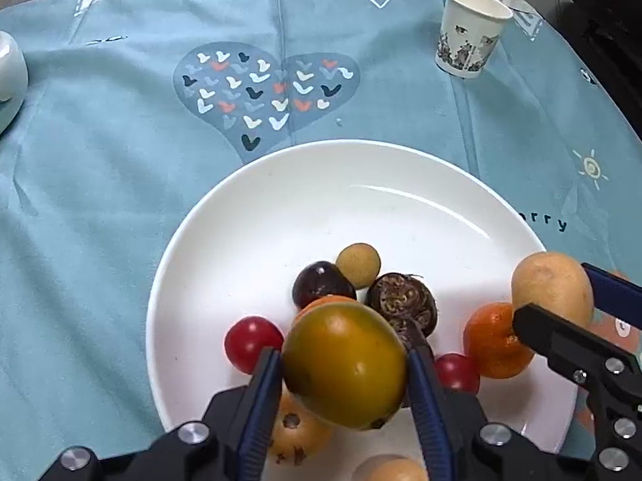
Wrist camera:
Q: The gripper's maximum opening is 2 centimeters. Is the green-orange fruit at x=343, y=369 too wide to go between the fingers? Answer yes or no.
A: yes
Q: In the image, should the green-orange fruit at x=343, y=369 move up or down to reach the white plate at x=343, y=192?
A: up
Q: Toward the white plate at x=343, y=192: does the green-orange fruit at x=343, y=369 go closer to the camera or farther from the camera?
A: farther
